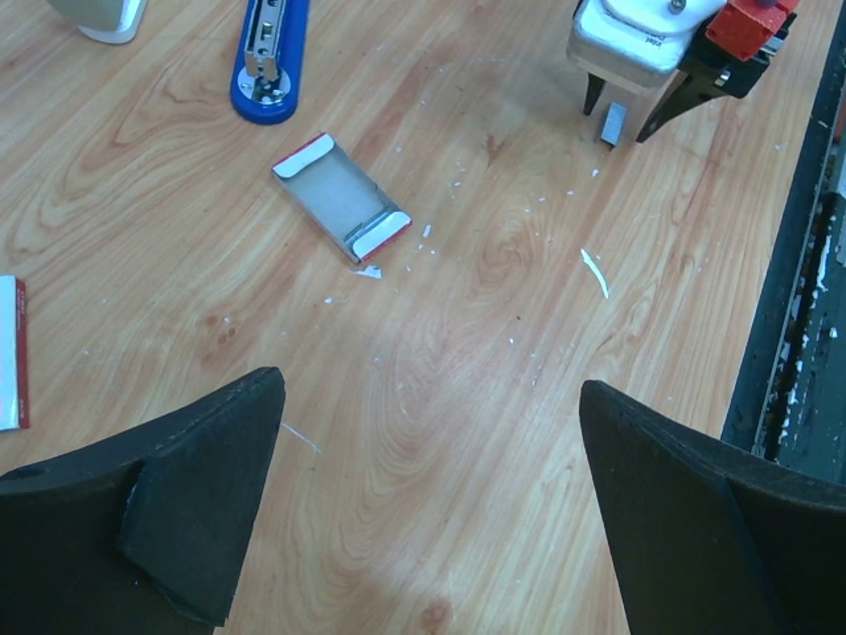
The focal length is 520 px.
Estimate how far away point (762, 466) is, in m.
0.09
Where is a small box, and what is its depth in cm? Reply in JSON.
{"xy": [13, 291], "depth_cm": 22.6}
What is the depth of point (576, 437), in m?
0.28
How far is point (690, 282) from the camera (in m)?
0.33
